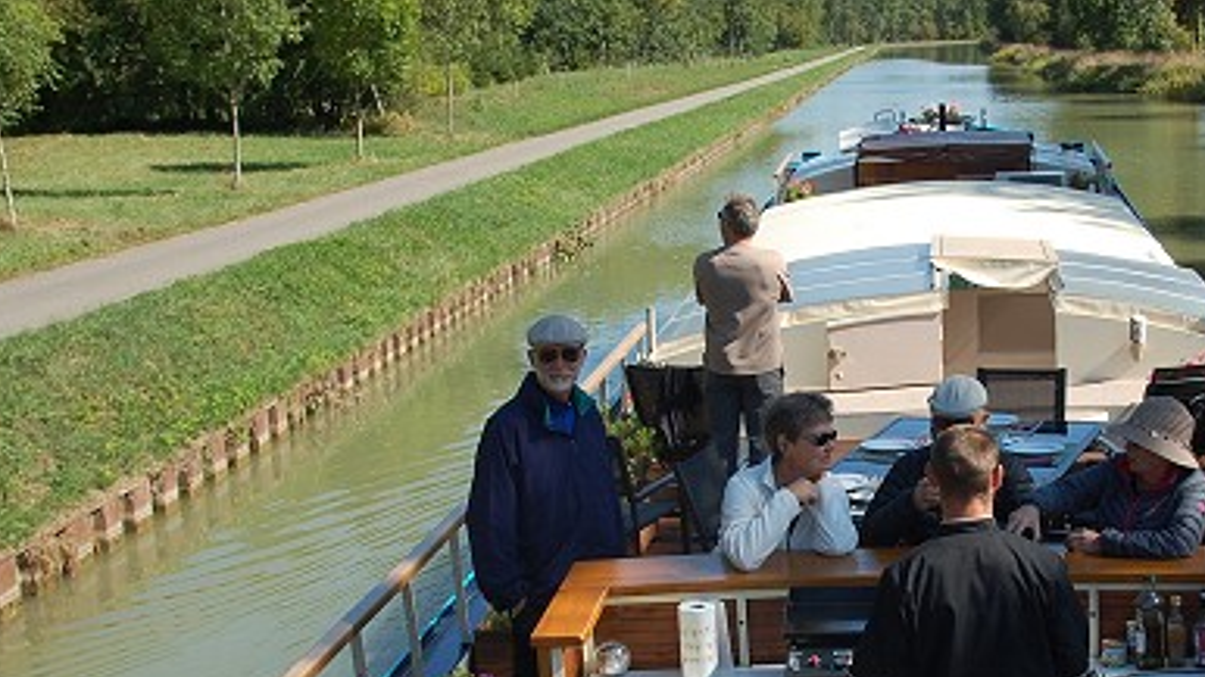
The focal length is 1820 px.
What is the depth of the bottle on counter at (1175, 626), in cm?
617.6
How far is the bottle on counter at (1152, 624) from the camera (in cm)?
619.9
